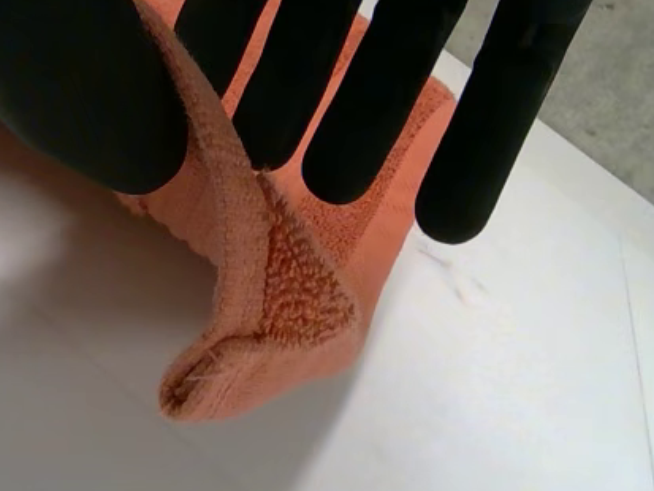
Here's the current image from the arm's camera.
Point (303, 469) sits 16 cm from the camera.
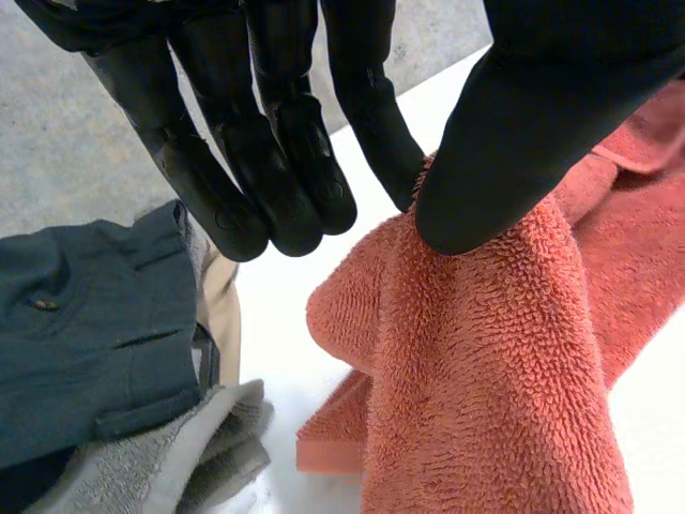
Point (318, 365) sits 31 cm from the camera.
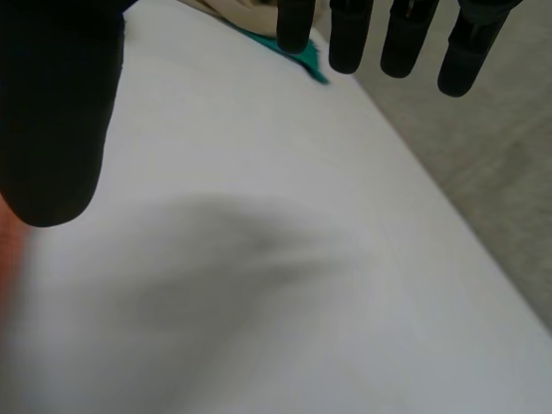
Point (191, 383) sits 20 cm from the camera.
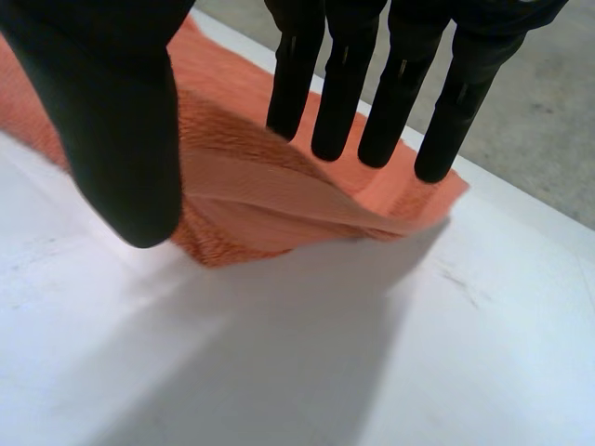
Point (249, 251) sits 18 cm from the camera.
